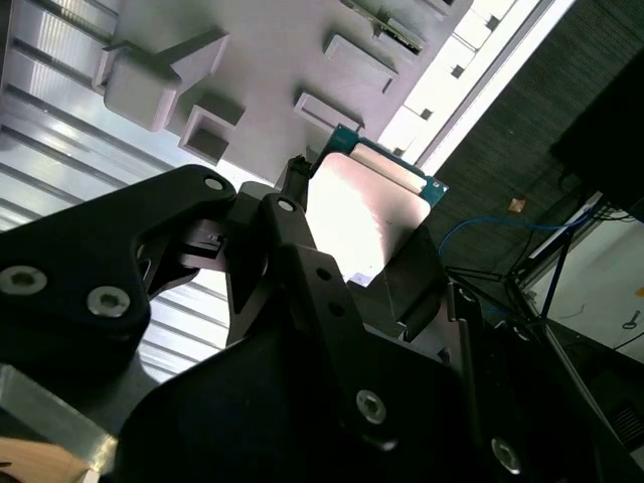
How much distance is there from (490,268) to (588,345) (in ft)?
1.827

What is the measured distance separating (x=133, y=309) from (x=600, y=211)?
4.377 ft

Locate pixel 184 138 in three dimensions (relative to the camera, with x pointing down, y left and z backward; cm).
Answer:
(-7.7, 10.3, -30.1)

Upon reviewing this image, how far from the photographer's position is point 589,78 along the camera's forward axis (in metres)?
1.093

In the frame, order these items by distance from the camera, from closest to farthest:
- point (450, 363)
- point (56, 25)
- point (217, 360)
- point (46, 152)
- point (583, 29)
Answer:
1. point (217, 360)
2. point (450, 363)
3. point (56, 25)
4. point (46, 152)
5. point (583, 29)

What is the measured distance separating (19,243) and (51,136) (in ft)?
1.155

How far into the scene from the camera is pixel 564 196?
4.240ft

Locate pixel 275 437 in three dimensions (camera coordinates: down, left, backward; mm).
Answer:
(31, 7, -62)

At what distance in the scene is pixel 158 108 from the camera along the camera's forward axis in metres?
0.190

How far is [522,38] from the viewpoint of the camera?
0.985 ft

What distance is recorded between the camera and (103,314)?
0.062 m

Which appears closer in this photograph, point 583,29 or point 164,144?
point 164,144

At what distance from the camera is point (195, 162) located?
0.361 meters

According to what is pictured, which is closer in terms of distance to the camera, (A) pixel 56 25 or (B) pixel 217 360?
(B) pixel 217 360

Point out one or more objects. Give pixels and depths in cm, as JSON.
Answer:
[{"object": "cpu", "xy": [367, 210], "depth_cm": 15.5}]

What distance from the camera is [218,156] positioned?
31.9 centimetres

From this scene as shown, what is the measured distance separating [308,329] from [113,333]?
0.110 ft

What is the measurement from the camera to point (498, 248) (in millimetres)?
1412
